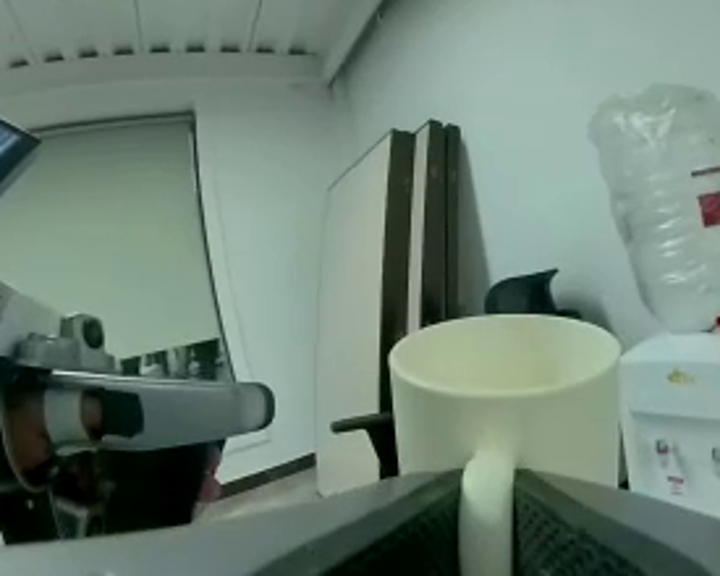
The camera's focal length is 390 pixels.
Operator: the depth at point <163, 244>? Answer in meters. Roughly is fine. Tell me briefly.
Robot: The distance between the lens and point <163, 244> is 2.57 m.
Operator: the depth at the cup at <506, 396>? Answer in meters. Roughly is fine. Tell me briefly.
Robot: The distance between the lens and the cup at <506, 396> is 0.10 m.
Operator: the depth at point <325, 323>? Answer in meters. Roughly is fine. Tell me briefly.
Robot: The distance between the lens and point <325, 323> is 2.11 m.
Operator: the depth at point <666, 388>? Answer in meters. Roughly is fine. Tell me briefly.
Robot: The distance between the lens and point <666, 388> is 0.51 m.
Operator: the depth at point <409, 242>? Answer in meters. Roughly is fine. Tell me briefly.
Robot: The distance between the lens and point <409, 242> is 1.57 m.
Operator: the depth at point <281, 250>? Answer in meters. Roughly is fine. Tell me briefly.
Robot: The distance between the lens and point <281, 250> is 2.62 m.
